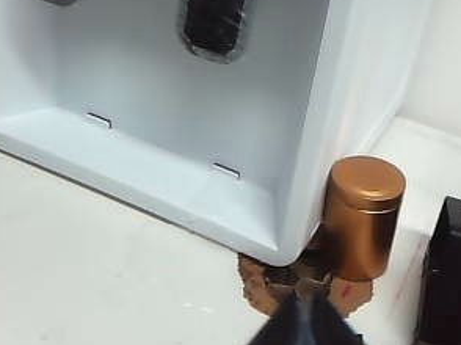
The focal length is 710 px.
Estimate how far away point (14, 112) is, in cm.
49.8
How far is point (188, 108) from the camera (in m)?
0.47
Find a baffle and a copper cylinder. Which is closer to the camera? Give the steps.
Baffle: at (218, 2), depth ≈ 37.0 cm
Copper cylinder: at (361, 217), depth ≈ 41.8 cm
Compare the depths: 37.0 < 41.8
Answer: baffle
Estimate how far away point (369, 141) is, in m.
0.53
